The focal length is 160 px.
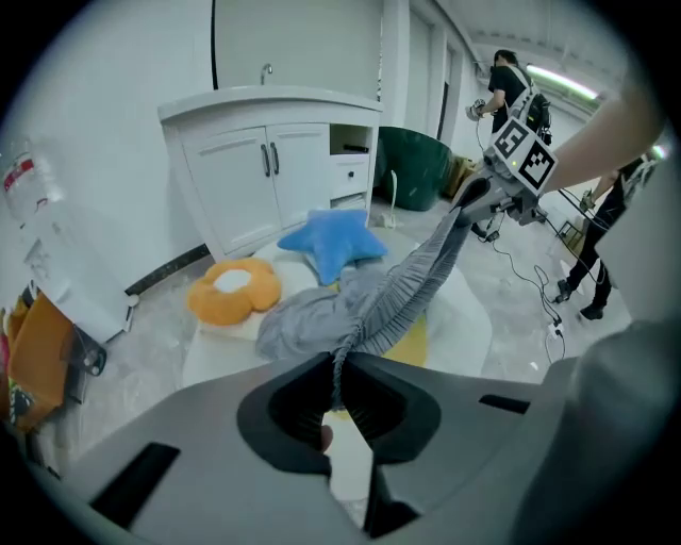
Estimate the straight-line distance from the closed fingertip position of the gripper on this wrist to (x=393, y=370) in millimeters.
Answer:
42

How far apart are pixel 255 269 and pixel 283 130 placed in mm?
531

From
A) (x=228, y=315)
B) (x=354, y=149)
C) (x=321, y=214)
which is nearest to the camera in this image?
(x=228, y=315)

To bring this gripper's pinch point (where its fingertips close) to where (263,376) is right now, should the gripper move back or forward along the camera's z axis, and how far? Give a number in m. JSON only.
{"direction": "back", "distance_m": 0.041}

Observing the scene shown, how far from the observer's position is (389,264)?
54.8 cm

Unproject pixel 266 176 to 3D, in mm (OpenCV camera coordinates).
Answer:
(-280, -382, 542)

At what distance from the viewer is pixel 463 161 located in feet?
4.544

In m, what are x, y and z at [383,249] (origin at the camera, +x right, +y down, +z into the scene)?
(0.150, -0.079, 0.514)

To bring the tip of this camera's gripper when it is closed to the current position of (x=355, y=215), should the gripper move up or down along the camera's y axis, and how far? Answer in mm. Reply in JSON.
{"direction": "up", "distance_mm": 258}

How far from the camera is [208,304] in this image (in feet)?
1.127

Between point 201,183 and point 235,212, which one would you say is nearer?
point 201,183

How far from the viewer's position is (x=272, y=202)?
2.061ft

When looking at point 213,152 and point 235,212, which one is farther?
point 235,212

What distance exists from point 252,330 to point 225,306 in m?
0.098

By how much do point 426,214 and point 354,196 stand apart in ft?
2.789

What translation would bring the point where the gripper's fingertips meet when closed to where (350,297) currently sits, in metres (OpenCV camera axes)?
(0.023, 0.007, 0.284)

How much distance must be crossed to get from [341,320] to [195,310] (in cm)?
38.7

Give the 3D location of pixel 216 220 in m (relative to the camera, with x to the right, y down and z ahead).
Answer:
(-0.464, -0.201, 0.512)

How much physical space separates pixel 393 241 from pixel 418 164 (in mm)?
957

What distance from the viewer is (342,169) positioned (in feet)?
2.441

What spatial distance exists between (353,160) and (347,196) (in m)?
0.211

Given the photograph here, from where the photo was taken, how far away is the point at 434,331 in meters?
0.352

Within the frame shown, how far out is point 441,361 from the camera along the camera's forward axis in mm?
306

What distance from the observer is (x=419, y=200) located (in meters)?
1.333

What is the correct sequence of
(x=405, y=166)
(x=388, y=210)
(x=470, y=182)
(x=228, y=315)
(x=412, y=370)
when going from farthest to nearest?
1. (x=388, y=210)
2. (x=405, y=166)
3. (x=228, y=315)
4. (x=470, y=182)
5. (x=412, y=370)

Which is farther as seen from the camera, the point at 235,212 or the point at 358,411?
the point at 235,212

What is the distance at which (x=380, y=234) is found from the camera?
63.6 cm
